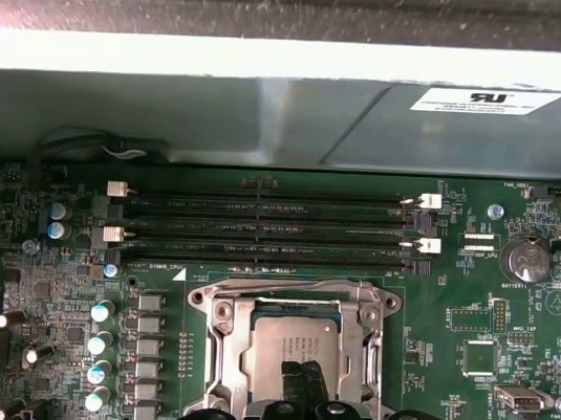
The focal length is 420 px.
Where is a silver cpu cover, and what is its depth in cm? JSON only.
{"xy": [336, 328], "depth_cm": 19.3}
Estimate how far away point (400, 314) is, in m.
0.204
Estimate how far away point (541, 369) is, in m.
0.204
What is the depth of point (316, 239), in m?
0.199
